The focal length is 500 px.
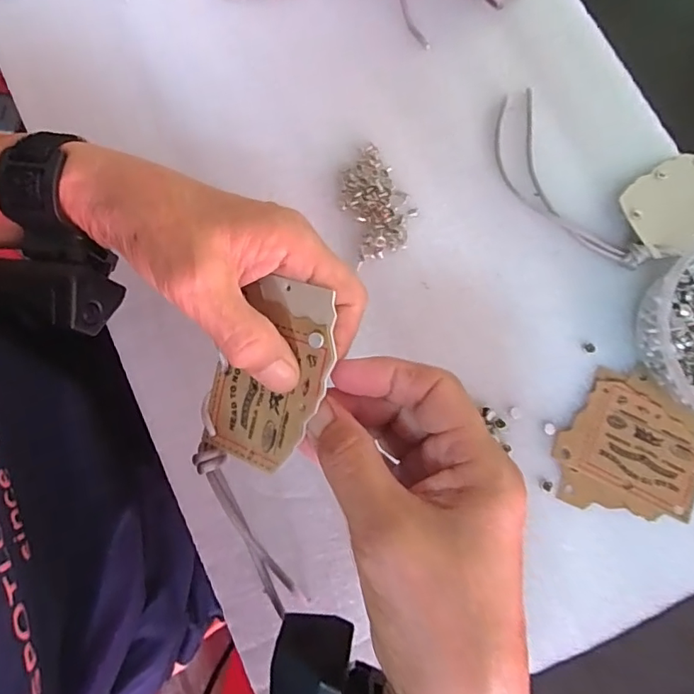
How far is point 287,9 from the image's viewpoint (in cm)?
31.0

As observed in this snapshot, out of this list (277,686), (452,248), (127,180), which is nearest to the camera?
(127,180)

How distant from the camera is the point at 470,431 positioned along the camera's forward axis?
20.9 cm

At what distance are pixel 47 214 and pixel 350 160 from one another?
0.18 m

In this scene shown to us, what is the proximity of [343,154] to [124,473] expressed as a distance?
0.807ft

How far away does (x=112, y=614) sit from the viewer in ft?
0.96

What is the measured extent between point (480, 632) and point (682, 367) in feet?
0.66

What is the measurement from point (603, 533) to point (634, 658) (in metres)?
0.07

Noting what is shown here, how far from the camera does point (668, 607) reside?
0.33 metres

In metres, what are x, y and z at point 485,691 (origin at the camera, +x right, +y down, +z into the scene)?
(0.039, 0.102, 0.182)

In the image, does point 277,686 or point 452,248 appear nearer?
point 277,686

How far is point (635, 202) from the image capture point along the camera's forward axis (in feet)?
1.07

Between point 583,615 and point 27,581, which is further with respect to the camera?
point 583,615

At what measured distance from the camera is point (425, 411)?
0.715ft

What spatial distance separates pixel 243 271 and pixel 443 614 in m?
0.14

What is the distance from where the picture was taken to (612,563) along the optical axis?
327mm

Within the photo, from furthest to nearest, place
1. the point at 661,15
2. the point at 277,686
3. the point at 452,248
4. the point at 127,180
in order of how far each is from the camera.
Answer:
the point at 661,15
the point at 452,248
the point at 277,686
the point at 127,180

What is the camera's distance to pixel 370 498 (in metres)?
0.20

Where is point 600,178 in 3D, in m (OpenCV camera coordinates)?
(0.153, -0.109, 0.328)

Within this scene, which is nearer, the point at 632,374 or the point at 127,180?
the point at 127,180

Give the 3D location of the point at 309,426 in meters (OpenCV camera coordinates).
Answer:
(-0.019, 0.032, 0.224)

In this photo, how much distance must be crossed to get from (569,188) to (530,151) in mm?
32

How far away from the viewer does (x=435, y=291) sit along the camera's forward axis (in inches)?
12.48
